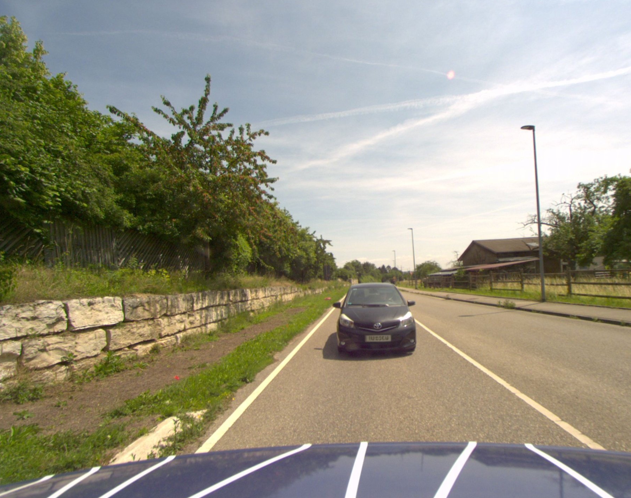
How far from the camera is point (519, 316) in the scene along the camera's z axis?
11244mm

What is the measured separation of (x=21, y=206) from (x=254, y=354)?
15.9 feet

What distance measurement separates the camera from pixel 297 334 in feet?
32.5

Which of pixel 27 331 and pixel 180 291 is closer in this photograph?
pixel 27 331

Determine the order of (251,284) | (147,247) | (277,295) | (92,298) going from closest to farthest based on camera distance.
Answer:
(92,298)
(147,247)
(251,284)
(277,295)

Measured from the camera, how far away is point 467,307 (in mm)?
15476

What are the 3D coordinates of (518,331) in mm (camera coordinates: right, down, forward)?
(5846, 2363, 8233)

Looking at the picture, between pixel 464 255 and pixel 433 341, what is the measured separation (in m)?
49.8

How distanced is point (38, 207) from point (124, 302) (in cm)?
220

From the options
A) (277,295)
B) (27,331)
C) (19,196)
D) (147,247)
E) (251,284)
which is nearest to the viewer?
(27,331)

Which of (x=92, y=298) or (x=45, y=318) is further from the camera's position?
(x=92, y=298)

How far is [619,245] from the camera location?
17.2 metres

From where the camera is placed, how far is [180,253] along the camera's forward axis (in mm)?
13595

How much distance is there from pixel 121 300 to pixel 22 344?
226 cm

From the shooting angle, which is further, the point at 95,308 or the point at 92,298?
the point at 92,298

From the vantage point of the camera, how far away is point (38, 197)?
22.4ft

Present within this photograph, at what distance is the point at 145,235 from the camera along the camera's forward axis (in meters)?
11.0

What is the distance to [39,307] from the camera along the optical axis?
568 centimetres

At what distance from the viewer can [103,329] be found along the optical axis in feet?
21.4

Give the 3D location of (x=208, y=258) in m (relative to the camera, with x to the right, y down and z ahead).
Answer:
(-4.12, 0.45, 13.71)

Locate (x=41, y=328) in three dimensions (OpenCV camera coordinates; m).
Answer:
(-3.99, 1.24, 5.38)

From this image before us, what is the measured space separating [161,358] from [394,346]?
536 cm

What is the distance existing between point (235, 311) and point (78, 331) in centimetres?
695
